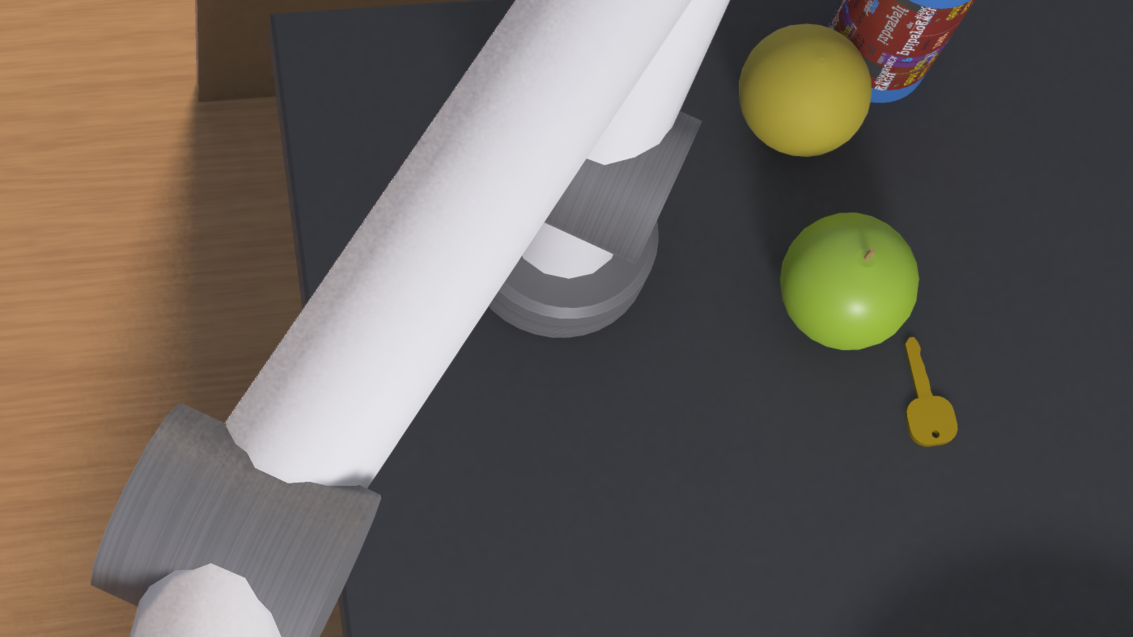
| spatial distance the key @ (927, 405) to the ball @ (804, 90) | 168mm |
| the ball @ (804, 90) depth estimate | 1092mm |
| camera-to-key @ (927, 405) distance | 1108mm |
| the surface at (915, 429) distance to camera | 1103mm |
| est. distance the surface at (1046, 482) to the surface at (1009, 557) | 45mm |
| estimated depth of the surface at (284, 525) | 744mm |
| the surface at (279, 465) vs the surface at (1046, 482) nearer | the surface at (279, 465) |
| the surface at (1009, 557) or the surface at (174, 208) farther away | the surface at (174, 208) |
